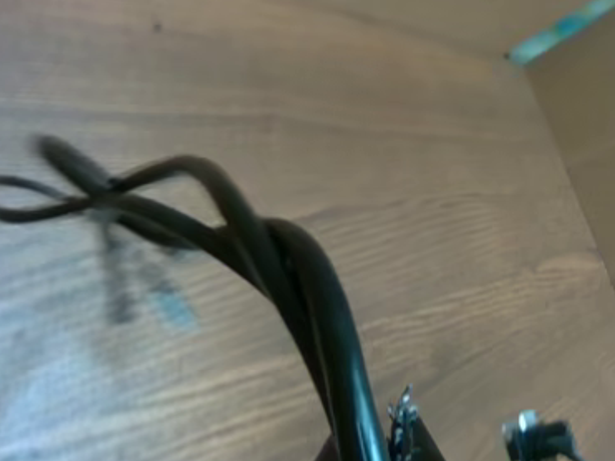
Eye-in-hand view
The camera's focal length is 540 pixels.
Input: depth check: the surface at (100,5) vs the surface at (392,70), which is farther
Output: surface at (392,70)
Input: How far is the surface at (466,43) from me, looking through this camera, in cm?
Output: 86.5
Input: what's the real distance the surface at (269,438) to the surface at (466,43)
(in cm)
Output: 71.2
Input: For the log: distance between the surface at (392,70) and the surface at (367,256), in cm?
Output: 28.6
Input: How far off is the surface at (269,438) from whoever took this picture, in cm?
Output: 41.0
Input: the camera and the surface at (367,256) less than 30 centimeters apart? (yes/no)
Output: No.
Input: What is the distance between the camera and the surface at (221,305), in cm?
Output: 42.8
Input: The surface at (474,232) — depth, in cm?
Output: 68.3
